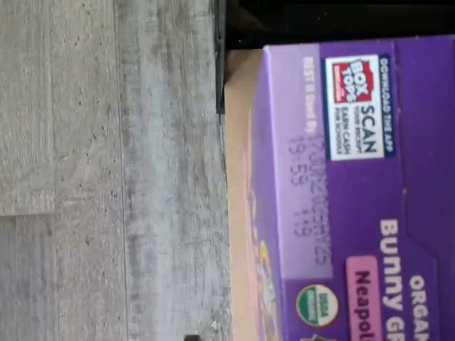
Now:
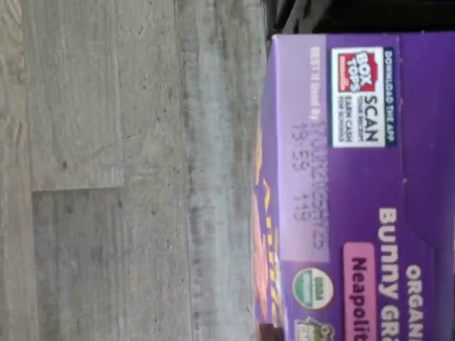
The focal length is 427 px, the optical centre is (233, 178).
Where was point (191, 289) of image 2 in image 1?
[129, 328]
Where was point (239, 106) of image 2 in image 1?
[185, 124]
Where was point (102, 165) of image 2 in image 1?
[31, 189]
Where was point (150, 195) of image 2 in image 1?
[84, 221]
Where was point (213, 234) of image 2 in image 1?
[155, 265]
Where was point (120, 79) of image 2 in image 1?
[53, 94]
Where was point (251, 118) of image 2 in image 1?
[198, 137]
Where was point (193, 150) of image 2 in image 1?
[134, 171]
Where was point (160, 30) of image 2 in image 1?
[98, 41]
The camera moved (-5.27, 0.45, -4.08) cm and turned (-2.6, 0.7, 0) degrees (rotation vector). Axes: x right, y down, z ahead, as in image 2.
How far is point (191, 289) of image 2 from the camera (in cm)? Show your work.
In image 1: (129, 328)
Lens distortion: small
Corrected for the turn = (129, 328) rotated by (2.6, -0.7, 0) degrees = (125, 307)
Shift in x = 125 - 191 = -66 px
Pixels from centre = 125 - 233 = -108 px
Depth = (focal length * move right - pixels from centre * move ahead) / shift = (427 * (-5.27) - (-108) * (-4.08)) / (-66) = (-2250.29 - 440.64) / (-66) = -2690.93 / (-66) = 40.8 cm
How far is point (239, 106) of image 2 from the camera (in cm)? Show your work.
In image 1: (185, 124)
Lens distortion: small
Corrected for the turn = (185, 124) rotated by (2.6, -0.7, 0) degrees = (179, 104)
Shift in x = 179 - 239 = -60 px
Pixels from centre = 179 - 233 = -54 px
Depth = (focal length * move right - pixels from centre * move ahead) / shift = (427 * (-5.27) - (-54) * (-4.08)) / (-60) = (-2250.29 - 220.32) / (-60) = -2470.61 / (-60) = 41.2 cm
